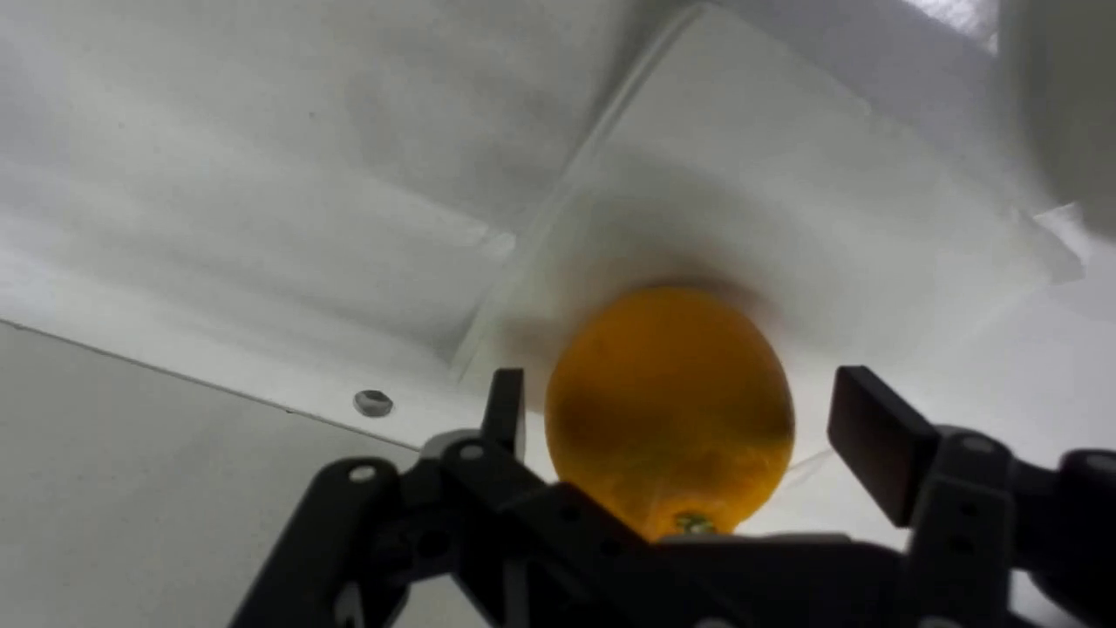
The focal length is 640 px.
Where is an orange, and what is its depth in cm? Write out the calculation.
Position in the image: (668, 395)
Edges: (572, 341), (777, 484)
Size in the image = sqrt((777 - 572)^2 + (484 - 341)^2) = 250 px
True size ≈ 5.9 cm
Distance from the camera = focal length * true size / size in the image = 640 * 5.9 / 250 = 15.1 cm
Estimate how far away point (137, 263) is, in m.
0.180
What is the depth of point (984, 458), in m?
0.113
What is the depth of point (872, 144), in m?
0.153
